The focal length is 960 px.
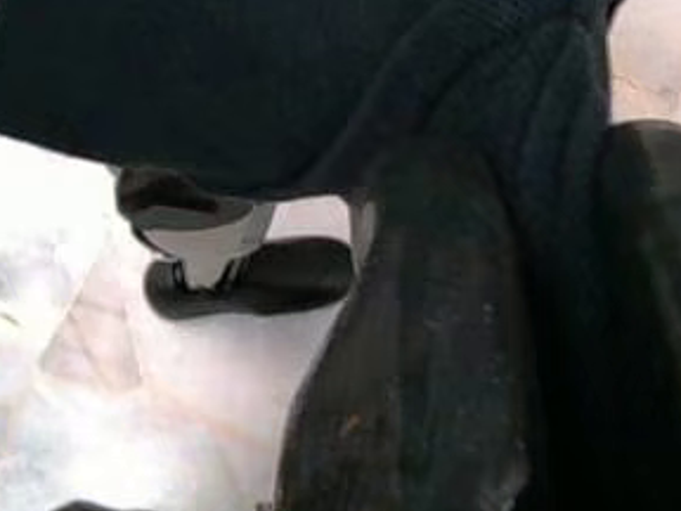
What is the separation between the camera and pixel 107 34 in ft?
0.415

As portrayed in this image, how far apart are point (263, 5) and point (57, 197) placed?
82.0 centimetres

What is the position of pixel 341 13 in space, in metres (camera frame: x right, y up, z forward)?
(0.000, 0.028, 0.109)

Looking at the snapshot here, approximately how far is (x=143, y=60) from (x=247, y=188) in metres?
0.024

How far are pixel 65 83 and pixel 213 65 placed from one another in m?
0.023

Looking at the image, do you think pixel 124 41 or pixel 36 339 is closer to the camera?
pixel 124 41

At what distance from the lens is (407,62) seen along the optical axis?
0.321 feet

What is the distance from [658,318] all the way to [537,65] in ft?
0.098

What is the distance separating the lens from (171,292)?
2.431 feet

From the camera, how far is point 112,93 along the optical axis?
5.25 inches

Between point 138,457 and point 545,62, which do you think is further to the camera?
point 138,457

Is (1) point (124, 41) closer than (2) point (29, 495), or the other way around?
(1) point (124, 41)

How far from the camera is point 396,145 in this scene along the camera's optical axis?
8.6 cm

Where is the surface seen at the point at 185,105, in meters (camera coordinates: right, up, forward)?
(-0.021, 0.021, 0.132)

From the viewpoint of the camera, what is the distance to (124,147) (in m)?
0.141

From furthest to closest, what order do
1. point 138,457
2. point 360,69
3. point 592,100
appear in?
point 138,457
point 360,69
point 592,100

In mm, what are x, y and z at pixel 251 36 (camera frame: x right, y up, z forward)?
(-11, 28, 120)

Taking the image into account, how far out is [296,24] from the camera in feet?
0.379

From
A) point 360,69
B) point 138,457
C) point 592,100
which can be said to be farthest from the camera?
point 138,457

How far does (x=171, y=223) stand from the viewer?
485mm

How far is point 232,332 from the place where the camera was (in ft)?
2.661

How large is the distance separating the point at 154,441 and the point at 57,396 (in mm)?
96
